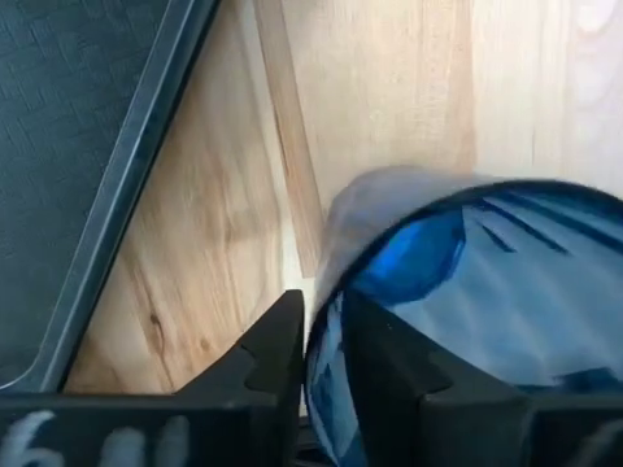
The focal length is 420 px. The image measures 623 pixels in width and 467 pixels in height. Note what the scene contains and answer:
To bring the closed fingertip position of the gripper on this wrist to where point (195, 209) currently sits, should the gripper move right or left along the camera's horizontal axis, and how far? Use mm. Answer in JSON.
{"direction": "left", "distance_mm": 60}

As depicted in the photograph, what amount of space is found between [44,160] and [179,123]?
6.4 centimetres

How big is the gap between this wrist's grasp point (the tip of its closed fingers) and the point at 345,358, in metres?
0.015

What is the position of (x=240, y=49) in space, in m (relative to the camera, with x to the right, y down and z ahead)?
(-0.031, -0.079, 0.180)

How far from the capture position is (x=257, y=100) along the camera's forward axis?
0.612 feet

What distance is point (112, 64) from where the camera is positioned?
0.575 ft

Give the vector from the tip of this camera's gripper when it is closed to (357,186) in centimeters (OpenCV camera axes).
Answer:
(1.7, -4.2, 8.5)

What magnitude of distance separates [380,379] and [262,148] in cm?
13.8

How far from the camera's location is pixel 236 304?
213 mm

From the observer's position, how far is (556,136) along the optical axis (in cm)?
20.0

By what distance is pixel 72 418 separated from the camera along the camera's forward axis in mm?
34

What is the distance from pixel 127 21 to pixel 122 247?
0.101 metres

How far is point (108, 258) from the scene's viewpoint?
0.191m

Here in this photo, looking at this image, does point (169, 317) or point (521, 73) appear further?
point (169, 317)

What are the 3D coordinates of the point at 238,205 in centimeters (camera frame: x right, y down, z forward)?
(-3.5, -1.3, 19.9)

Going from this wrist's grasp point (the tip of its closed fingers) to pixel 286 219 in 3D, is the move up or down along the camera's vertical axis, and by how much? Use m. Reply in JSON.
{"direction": "up", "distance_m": 0.027}

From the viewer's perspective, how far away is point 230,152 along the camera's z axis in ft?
0.629

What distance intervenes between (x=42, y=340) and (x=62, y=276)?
0.127ft

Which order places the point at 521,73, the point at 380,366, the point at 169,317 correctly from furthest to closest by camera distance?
the point at 169,317 → the point at 521,73 → the point at 380,366

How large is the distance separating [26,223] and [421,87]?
194mm

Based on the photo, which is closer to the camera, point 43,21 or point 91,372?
point 43,21

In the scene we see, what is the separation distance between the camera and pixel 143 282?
20.7 centimetres

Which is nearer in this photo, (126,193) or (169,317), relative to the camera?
(126,193)

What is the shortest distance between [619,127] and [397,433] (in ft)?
0.659

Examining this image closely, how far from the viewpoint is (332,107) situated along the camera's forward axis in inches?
7.46

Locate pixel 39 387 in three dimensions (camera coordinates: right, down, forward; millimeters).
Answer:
(-142, 81, 210)

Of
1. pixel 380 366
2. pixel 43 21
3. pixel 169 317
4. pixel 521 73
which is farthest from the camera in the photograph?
pixel 169 317
